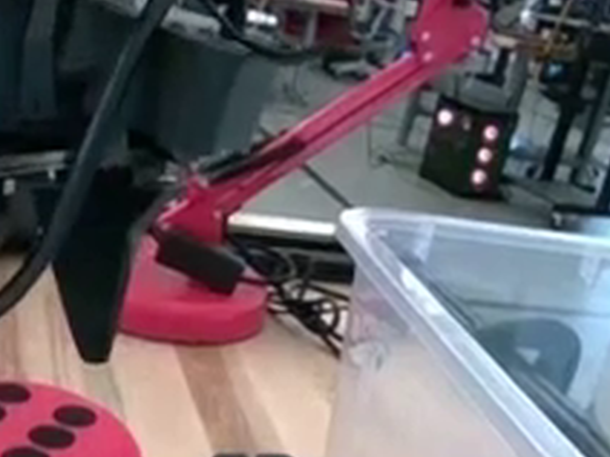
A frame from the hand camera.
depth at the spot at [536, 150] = 526 cm
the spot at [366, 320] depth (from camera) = 40 cm
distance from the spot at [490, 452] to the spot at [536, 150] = 512 cm
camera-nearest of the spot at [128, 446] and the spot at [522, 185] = The spot at [128, 446]
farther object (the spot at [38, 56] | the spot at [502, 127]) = The spot at [502, 127]
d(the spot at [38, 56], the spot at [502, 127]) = 468 cm
